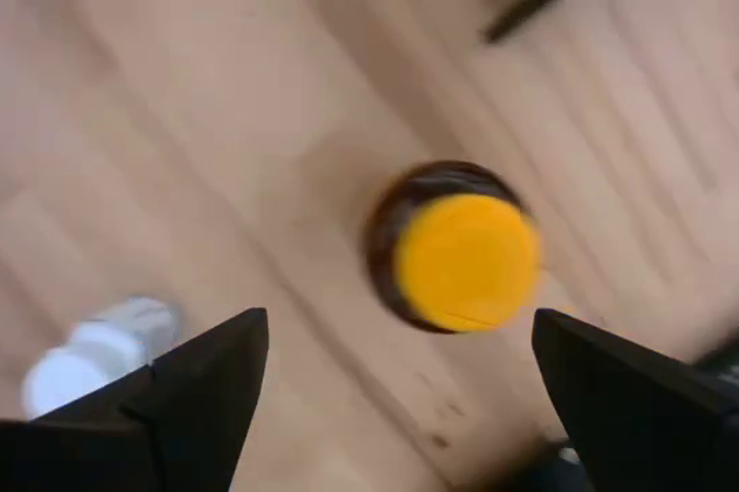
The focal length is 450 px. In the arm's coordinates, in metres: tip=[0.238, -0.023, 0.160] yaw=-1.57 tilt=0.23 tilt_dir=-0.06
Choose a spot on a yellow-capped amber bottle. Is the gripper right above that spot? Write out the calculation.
Yellow-capped amber bottle: at (465, 264)
Where the gripper would land: (375, 242)
Error right in the picture ≈ 0.023 m
Error up in the picture ≈ 0.009 m (measured in the arm's xy plane; from this camera angle, the point appears below the landing spot)
Picture right, in the arm's axes = (cos(yaw), sin(yaw)) = (cos(-1.57), sin(-1.57)) = (0.001, -1.000)
Picture up, in the arm's axes = (-sin(yaw), cos(yaw)) = (1.000, 0.001)
Move = error right × picture right + error up × picture up = 0.023 × (0.001, -1.000) + 0.009 × (1.000, 0.001) = (0.009, -0.023) m
New position = tip + move = (0.238, -0.023) + (0.009, -0.023) = (0.247, -0.046) m
Distance to move = √(0.009² + (-0.023)²) = 0.025 m
Lined up (within 0.02 m)? 0.025 ≥ 0.02, so no
